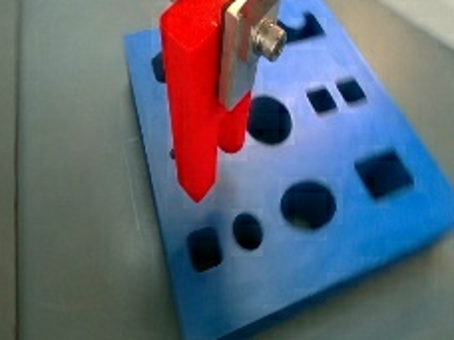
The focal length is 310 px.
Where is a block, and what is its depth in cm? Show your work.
Position in the image: (313, 201)
Opposite edges: (156, 199), (418, 138)
Span in the image = sqrt((418 - 156)^2 + (199 - 138)^2) = 269 px
Actual span: about 22.7 cm
Depth = focal length * actual span / span in the image = 310 * 22.7 / 269 = 26.2 cm
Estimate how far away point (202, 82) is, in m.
0.128
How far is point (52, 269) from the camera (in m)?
0.260
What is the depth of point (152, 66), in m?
0.302
